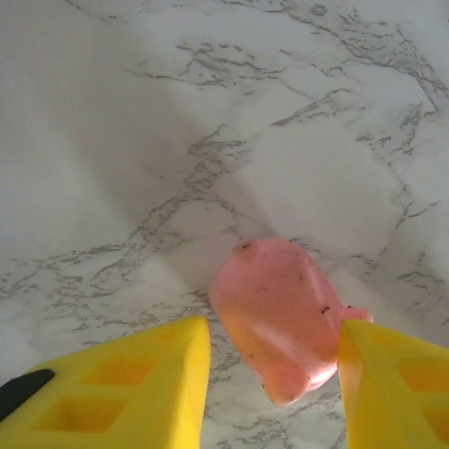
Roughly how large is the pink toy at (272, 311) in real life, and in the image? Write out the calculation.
Actual span ≈ 3.8 cm
Endpoints: (224, 265), (335, 371)
Span in pixels = √((335 − 224)² + (371 − 265)²) = 153 px
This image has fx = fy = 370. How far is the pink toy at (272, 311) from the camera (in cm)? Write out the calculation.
Distance from the camera = focal length × actual span / span in pixels = 370 × 3.8 / 153 = 9.2 cm
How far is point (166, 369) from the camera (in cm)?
6.6
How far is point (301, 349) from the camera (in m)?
0.086
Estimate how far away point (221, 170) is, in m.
0.111
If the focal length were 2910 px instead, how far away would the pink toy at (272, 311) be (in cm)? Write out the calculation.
Distance from the camera = focal length × actual span / span in pixels = 2910 × 3.8 / 153 = 72.3 cm
